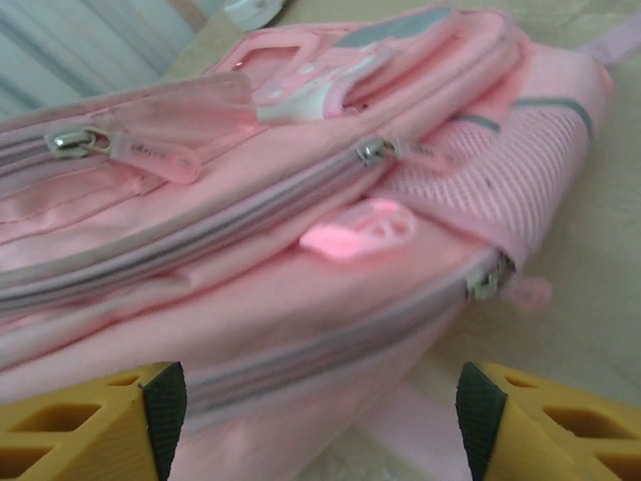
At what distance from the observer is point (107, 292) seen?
0.127m

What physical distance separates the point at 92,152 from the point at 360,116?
10.9cm

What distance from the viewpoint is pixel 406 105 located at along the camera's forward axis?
0.616ft

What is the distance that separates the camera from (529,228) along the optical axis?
0.476 feet

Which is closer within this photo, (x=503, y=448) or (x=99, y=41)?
(x=503, y=448)

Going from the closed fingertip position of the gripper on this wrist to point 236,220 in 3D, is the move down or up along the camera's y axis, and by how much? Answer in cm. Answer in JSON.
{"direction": "up", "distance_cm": 4.0}

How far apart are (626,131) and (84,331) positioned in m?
0.290

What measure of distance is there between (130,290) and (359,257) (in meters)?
0.077

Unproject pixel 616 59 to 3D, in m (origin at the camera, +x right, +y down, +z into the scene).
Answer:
(0.193, -0.116, 0.254)

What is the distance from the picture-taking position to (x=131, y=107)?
143 millimetres

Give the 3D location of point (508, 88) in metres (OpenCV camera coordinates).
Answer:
(0.102, -0.080, 0.210)

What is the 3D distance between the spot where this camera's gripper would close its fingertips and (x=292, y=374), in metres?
0.042

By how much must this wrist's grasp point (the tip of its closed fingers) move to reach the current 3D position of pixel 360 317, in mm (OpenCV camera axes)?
(14, -6, 45)

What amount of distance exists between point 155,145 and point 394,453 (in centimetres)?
19.5

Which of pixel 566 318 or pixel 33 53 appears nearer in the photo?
pixel 566 318

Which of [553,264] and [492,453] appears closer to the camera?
[492,453]

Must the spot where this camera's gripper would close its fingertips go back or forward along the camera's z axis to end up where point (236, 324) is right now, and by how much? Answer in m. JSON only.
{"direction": "forward", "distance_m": 0.034}

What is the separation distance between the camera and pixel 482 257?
0.143 metres

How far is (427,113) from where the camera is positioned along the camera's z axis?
0.616ft

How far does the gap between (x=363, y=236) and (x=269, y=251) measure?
34mm

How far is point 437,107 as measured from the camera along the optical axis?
19.1cm

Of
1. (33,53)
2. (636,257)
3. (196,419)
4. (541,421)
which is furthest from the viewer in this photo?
(33,53)

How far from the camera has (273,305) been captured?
132 mm

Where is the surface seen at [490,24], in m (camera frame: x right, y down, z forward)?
(0.107, -0.133, 0.243)

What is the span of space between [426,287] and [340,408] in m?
0.056

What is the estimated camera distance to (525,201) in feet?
0.475

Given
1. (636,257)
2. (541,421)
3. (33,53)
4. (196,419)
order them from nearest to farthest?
(541,421)
(196,419)
(636,257)
(33,53)
